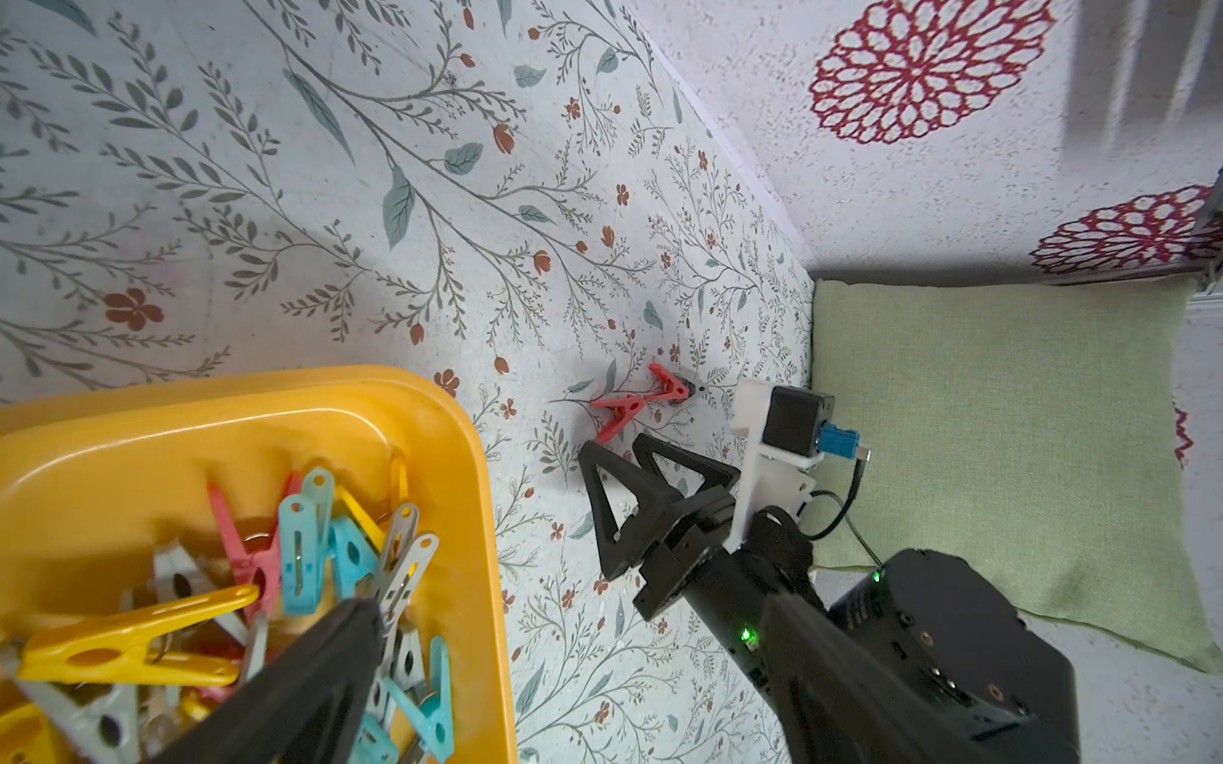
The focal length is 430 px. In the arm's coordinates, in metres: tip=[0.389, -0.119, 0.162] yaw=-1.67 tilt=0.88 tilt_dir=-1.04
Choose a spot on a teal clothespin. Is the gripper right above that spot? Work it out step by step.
Teal clothespin: pixel (354, 558)
Going straight down, the gripper lands at: (356, 492)
Offset right in the image ~ -0.003 m
Offset up in the image ~ -0.027 m
Image right, in the arm's axes = (cos(yaw), sin(yaw)) = (cos(-1.67), sin(-1.67)) = (-0.099, -0.995)
Image up, in the arm's axes = (-sin(yaw), cos(yaw)) = (0.995, -0.099)
Move = offset right * image right + offset up * image up = -0.003 * (-0.099, -0.995) + (-0.027) * (0.995, -0.099) = (-0.027, 0.006) m
New position = tip + move = (0.389, -0.119) + (-0.027, 0.006) = (0.362, -0.113) m
Length of the move = sqrt((-0.027)**2 + 0.006**2) = 0.028 m
Lined up (within 0.02 m)? 0.028 >= 0.02, so no
